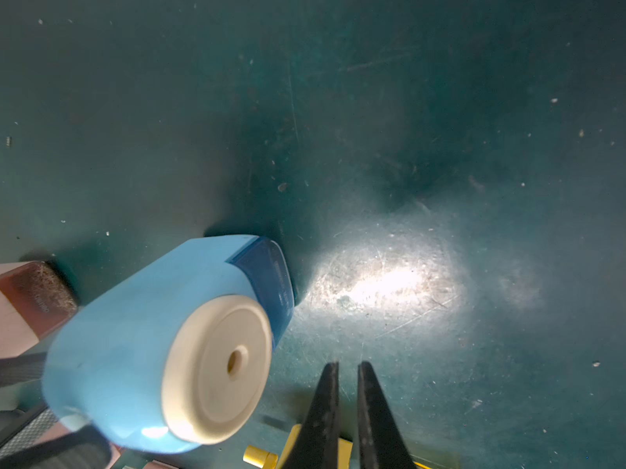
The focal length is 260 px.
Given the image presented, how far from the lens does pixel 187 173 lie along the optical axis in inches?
6.18

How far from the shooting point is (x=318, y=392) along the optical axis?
0.250ft

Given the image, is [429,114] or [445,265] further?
[445,265]

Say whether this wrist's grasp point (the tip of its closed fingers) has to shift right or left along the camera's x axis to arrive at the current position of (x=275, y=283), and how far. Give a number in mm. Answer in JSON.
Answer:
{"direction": "left", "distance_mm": 29}

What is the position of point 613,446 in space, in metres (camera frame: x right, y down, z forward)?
(0.163, 0.107, 0.128)

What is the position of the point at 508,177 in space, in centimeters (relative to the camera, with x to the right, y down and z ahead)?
(7.9, -2.2, 9.9)

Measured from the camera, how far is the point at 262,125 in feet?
0.42

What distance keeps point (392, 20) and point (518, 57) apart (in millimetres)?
46

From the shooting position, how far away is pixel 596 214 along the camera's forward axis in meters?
0.09

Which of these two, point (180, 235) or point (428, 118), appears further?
point (180, 235)

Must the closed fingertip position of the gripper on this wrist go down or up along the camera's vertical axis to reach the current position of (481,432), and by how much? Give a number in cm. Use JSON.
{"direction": "down", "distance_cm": 6.6}

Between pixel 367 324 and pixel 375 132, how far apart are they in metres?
0.10

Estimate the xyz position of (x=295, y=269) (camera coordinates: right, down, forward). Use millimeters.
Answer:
(-10, 19, 157)

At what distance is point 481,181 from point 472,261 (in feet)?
0.12

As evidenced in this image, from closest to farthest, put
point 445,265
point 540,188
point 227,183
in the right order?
point 540,188 < point 445,265 < point 227,183

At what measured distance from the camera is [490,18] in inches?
3.27

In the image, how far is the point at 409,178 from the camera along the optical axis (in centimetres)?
11.4

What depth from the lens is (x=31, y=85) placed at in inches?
6.82

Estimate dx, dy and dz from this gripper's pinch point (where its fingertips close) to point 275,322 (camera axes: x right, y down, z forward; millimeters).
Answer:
(-29, -7, 47)

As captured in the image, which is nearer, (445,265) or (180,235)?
(445,265)

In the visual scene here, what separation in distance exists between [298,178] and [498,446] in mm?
197

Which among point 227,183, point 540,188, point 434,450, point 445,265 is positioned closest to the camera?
point 540,188

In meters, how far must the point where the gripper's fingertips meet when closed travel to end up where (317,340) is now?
0.08

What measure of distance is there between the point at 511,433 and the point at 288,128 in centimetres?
20.7

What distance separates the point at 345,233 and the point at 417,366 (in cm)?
9.0

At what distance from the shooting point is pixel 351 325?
0.523 ft

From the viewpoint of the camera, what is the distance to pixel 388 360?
0.16 meters
